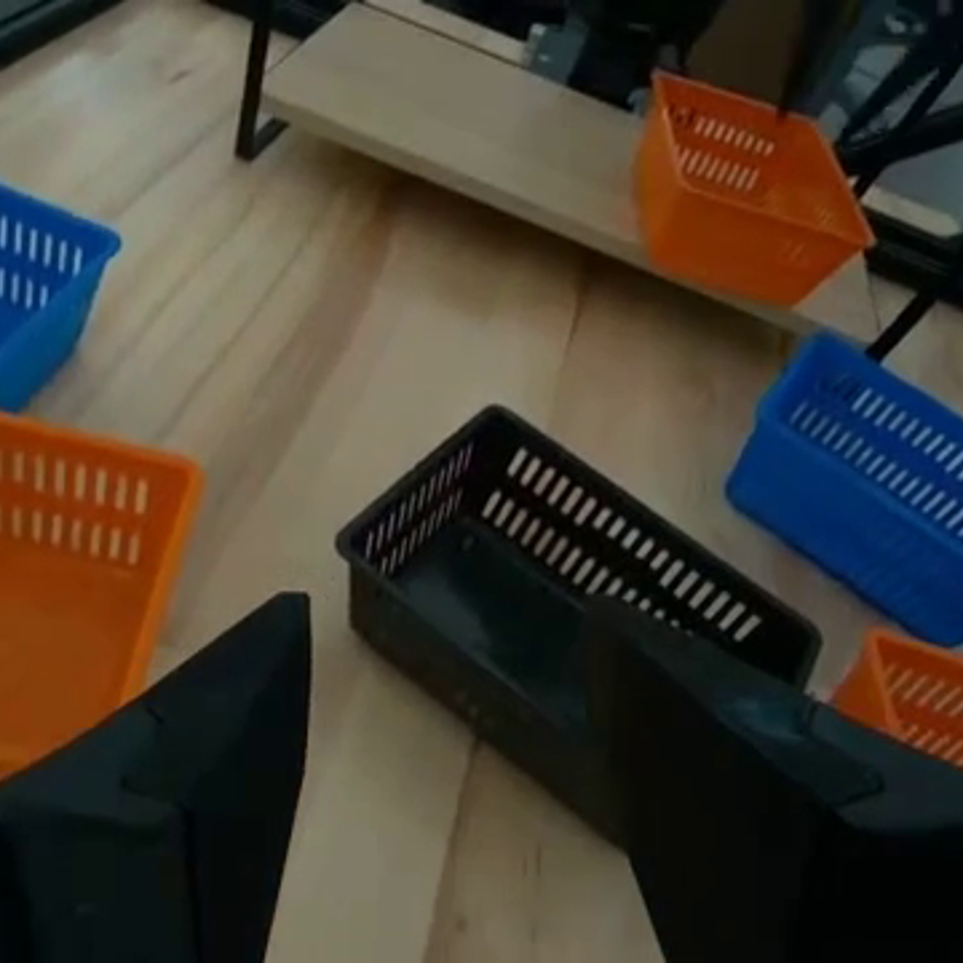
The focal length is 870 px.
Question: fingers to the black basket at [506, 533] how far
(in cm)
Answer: 27.6 cm

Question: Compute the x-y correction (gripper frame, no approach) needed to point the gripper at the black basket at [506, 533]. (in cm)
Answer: right by 4.6 cm, then down by 9.3 cm

